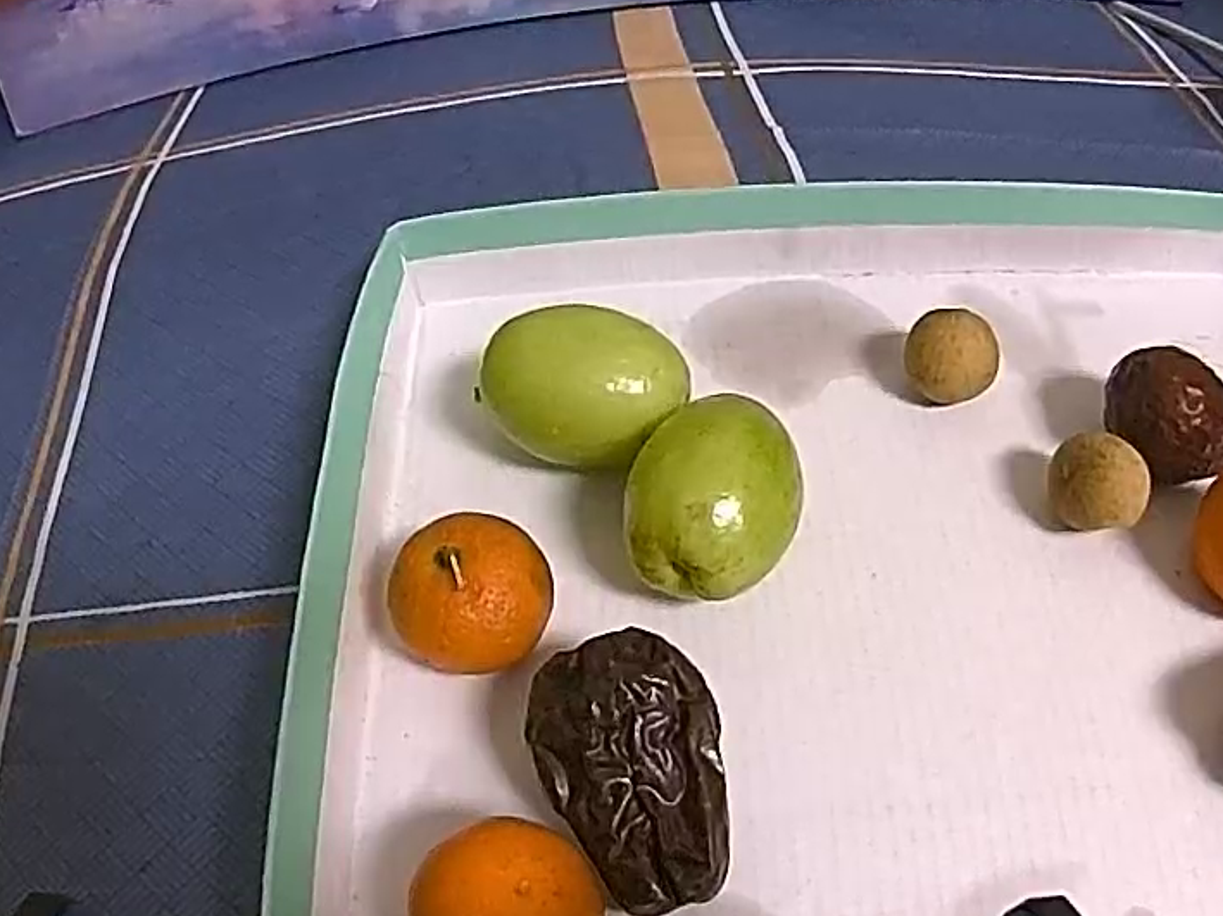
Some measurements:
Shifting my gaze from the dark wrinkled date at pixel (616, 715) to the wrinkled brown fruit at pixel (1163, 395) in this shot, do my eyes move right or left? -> right
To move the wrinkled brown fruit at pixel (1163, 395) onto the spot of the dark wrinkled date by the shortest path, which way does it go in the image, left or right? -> left
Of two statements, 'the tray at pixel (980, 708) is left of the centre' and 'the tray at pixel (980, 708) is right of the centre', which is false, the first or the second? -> the first
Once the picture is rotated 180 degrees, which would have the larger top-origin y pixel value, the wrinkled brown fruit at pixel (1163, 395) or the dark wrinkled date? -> the wrinkled brown fruit
